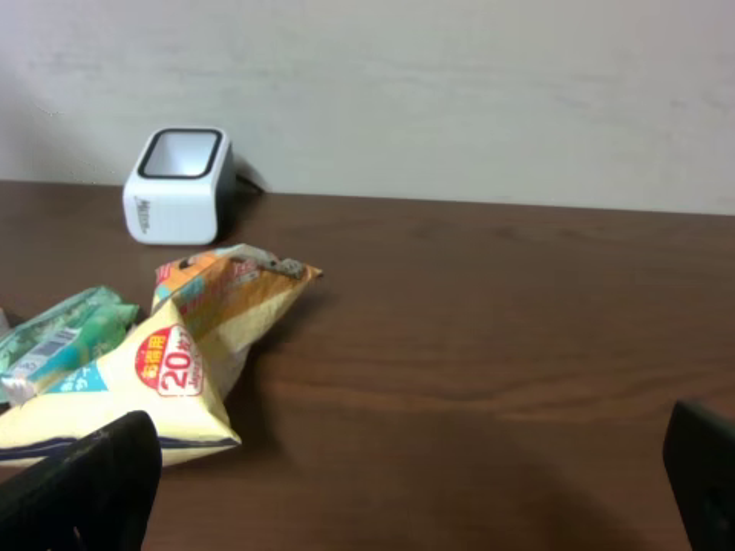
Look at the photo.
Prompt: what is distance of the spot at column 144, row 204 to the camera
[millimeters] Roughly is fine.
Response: 480 mm

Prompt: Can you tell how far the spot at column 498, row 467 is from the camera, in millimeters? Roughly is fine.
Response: 278 mm

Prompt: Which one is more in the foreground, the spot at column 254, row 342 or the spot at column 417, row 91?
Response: the spot at column 254, row 342

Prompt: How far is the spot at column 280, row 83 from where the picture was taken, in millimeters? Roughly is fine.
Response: 555 mm

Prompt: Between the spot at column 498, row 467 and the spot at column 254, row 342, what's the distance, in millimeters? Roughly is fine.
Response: 174 mm

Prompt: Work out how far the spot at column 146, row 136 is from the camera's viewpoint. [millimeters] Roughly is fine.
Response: 604 mm

